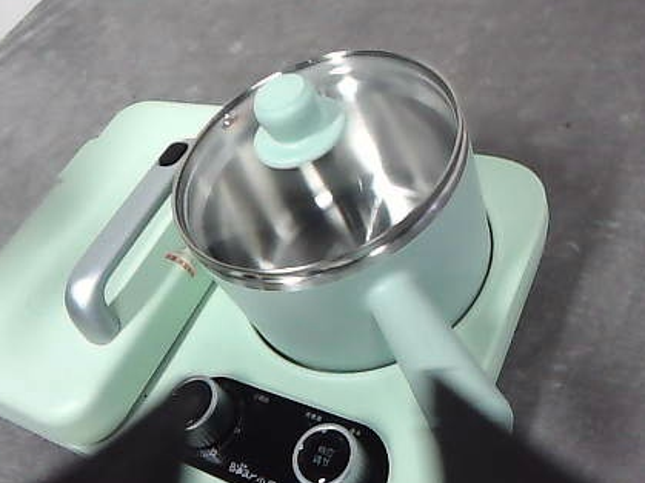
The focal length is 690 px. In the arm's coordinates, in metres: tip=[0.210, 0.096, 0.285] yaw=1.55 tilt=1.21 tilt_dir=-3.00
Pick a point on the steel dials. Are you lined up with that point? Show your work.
Steel dials: pixel (328, 457)
Where the gripper would land if lowered straight down: below the picture
Gap right in the picture: about -0.066 m
Gap up in the picture: about 0.093 m
Picture right, in the arm's axes = (cos(yaw), sin(yaw)) = (cos(1.55), sin(1.55)) = (0.021, 1.000)
Picture up, in the arm's axes = (-sin(yaw), cos(yaw)) = (-1.000, 0.021)
Move = gap right * picture right + gap up * picture up = -0.066 * (0.021, 1.000) + 0.093 * (-1.000, 0.021) = (-0.094, -0.064) m
Target = tip + move = (0.210, 0.096) + (-0.094, -0.064) = (0.116, 0.032) m
Length of the move = sqrt((-0.094)^2 + (-0.064)^2) = 0.114 m
Lined up (within 0.02 m)? 0.114 >= 0.02, so no
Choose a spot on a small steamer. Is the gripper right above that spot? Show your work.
Small steamer: pixel (334, 256)
Where the gripper would land if lowered straight down: below the picture
Gap right in the picture: about -0.034 m
Gap up in the picture: about 0.147 m
Picture right, in the arm's axes = (cos(yaw), sin(yaw)) = (cos(1.55), sin(1.55)) = (0.021, 1.000)
Picture up, in the arm's axes = (-sin(yaw), cos(yaw)) = (-1.000, 0.021)
Move = gap right * picture right + gap up * picture up = -0.034 * (0.021, 1.000) + 0.147 * (-1.000, 0.021) = (-0.148, -0.031) m
Target = tip + move = (0.210, 0.096) + (-0.148, -0.031) = (0.062, 0.065) m
Length of the move = sqrt((-0.148)^2 + (-0.031)^2) = 0.151 m
Lined up (within 0.02 m)? 0.151 >= 0.02, so no
